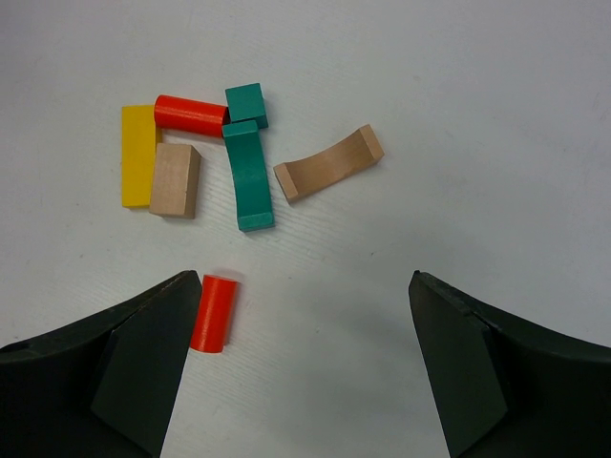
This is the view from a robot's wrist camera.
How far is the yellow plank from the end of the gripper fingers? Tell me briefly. Looks like 184 mm.
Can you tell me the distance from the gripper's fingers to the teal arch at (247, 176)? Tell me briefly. 143 mm from the fingertips.
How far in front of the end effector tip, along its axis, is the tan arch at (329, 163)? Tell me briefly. That'd be 135 mm.
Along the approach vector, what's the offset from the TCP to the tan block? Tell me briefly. Approx. 111 mm.
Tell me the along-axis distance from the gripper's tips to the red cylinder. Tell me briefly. About 149 mm, forward only.
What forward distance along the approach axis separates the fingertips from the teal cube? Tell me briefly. Approximately 155 mm.
